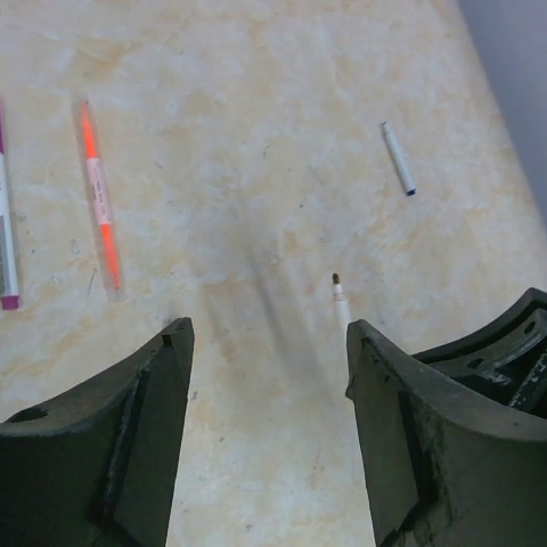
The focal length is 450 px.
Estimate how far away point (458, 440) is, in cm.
6.0
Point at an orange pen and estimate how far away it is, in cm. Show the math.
Pixel: (101, 207)
Endpoints: (82, 102), (117, 289)
Apparent size = sqrt((117 - 82)^2 + (289 - 102)^2) = 190 px
True size ≈ 13.9 cm
Depth = focal length * true size / apparent size = 450 * 13.9 / 190 = 32.9 cm
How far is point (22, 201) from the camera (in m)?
0.287
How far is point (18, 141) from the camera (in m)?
0.294
